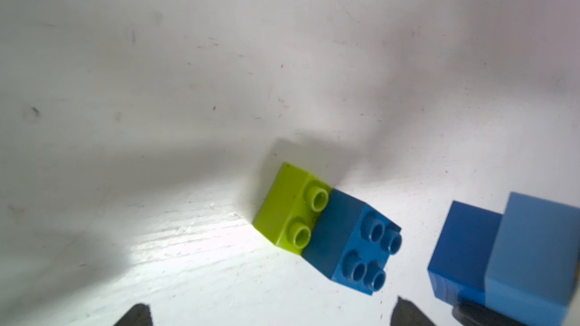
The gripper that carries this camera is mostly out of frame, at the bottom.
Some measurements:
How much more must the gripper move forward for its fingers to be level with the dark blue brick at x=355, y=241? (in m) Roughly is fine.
0.03 m in the pointing direction.
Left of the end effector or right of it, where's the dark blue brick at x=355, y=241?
Confirmed: right.
